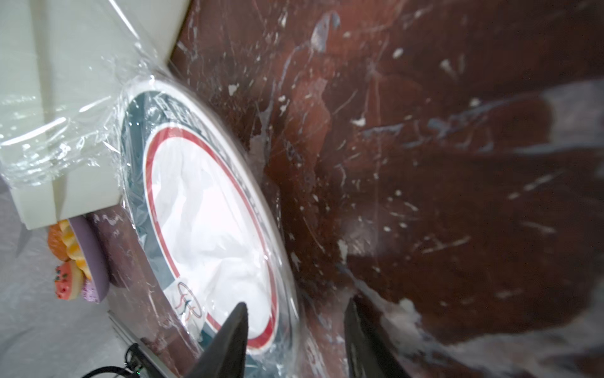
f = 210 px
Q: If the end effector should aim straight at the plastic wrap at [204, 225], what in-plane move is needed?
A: left: 0.060 meters, then up: 0.008 meters
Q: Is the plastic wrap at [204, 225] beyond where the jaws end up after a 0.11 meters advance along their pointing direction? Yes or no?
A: no
